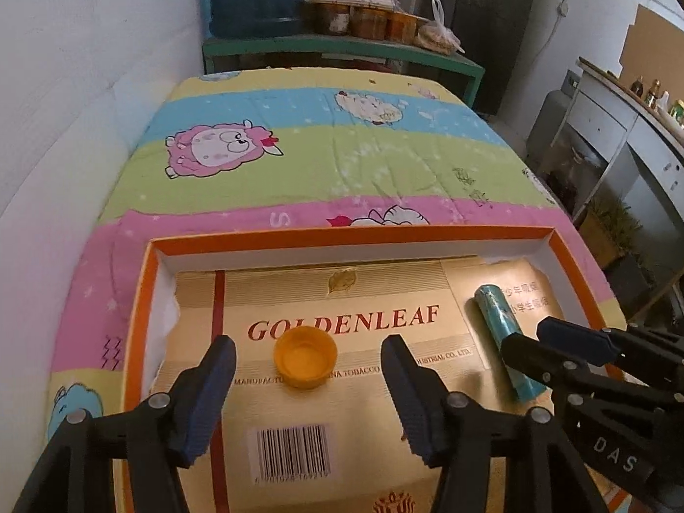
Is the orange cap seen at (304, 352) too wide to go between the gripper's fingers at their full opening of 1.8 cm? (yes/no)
yes
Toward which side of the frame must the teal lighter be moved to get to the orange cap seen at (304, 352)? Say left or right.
left
